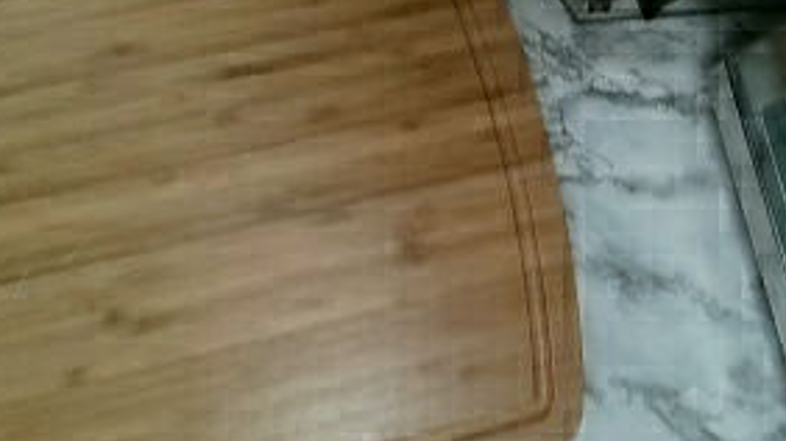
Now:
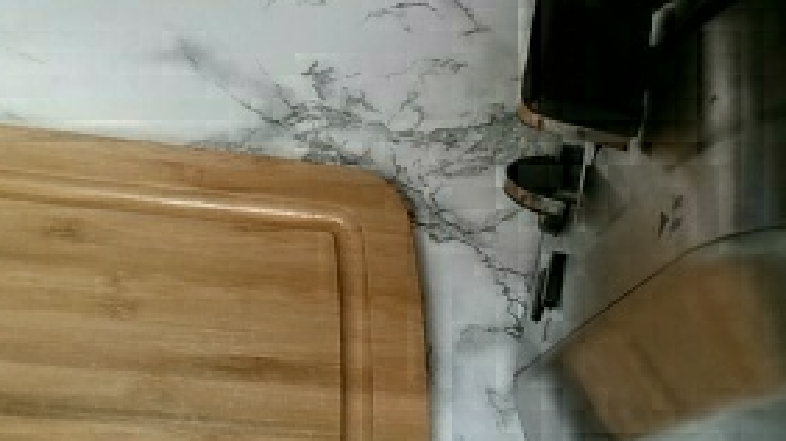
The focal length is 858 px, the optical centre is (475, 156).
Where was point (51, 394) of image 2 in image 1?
[302, 52]
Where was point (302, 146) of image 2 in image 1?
out of view
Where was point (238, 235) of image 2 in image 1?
out of view
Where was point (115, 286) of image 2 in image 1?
out of view
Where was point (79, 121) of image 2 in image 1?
out of view
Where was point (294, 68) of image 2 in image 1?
out of view
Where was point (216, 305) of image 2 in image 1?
out of view
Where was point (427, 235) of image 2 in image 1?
out of view
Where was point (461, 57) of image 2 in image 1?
out of view
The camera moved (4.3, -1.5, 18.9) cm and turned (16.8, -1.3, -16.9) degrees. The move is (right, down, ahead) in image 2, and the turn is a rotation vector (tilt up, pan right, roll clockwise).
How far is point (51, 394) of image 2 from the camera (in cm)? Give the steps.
Match in image 1: (302, 52)
Lens distortion: small
With the camera's turn undone = (302, 52) rotated by (-16.8, 1.3, 16.9) degrees = (323, 259)
Parallax in x = 323 - 51 = 272 px
Pixels from centre = 323 - 475 = -152 px
Depth = (focal length * move right - pixels from centre * move ahead) / parallax = (858 * 4.3 - (-152) * 18.9) / 272 = (3689.4 - (-2872.8)) / 272 = 6562.2 / 272 = 24.1 cm
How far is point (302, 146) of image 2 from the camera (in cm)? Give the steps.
Match in image 1: out of view, so can't triangulate
Depth by eye: about 30.7 cm
